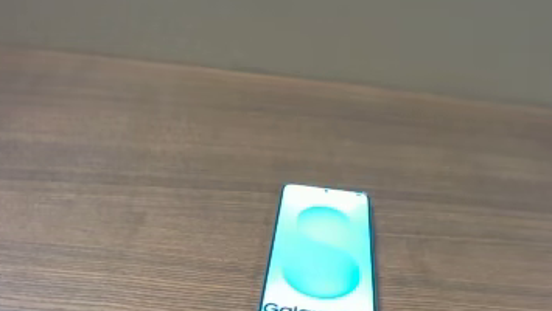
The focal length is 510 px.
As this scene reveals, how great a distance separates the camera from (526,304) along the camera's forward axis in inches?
12.54

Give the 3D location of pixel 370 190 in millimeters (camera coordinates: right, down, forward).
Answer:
(80, 30, 419)

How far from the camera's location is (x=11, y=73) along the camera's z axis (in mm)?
537

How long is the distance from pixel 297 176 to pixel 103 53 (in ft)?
1.031

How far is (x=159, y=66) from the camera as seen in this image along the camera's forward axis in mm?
598

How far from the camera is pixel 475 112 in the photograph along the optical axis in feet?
1.902

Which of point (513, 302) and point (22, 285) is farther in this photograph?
point (513, 302)

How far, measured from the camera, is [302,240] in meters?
0.343

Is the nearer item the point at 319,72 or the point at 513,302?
the point at 513,302

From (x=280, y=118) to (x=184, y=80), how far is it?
0.128m

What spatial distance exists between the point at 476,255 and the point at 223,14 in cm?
37.9

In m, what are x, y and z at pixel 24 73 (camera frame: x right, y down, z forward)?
(-0.259, -0.083, 0.541)

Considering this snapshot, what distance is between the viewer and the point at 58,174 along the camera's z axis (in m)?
0.392

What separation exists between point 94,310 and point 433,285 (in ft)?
0.696

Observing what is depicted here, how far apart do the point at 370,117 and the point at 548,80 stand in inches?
9.57

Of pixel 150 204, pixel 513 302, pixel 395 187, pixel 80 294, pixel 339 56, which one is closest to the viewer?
pixel 80 294

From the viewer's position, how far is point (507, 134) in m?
0.539

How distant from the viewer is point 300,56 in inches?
23.64

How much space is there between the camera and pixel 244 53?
60.1 cm

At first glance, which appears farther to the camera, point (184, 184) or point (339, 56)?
point (339, 56)

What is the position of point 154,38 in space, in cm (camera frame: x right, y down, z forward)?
(-13.8, -13.3, 59.6)

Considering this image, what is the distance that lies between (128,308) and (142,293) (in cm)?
1.4

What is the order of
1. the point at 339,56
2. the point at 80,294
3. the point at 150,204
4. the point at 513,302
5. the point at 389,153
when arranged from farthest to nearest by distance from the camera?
the point at 339,56
the point at 389,153
the point at 150,204
the point at 513,302
the point at 80,294
